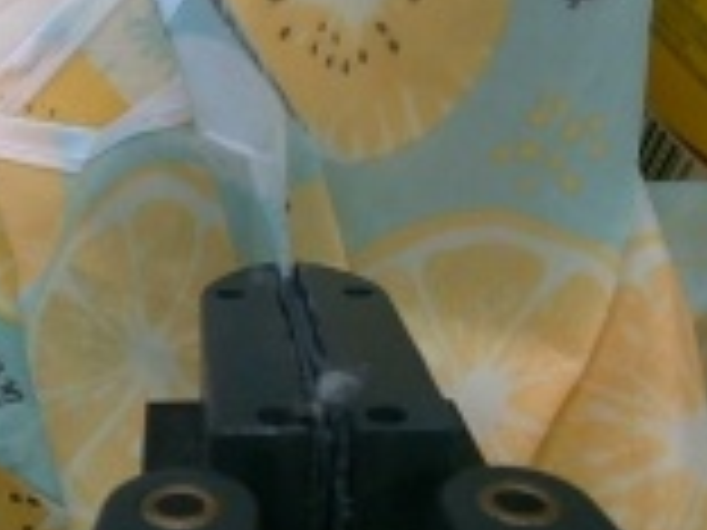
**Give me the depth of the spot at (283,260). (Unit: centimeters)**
Its depth is about 11.6 cm.

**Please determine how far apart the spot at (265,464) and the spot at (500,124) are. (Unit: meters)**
It comes to 0.054 m.

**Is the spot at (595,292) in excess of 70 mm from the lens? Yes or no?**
yes

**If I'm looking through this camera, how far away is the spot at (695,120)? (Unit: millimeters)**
Somewhere near 158 mm.

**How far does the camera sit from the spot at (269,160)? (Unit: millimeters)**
It's about 114 mm away.

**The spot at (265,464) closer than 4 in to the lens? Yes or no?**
yes

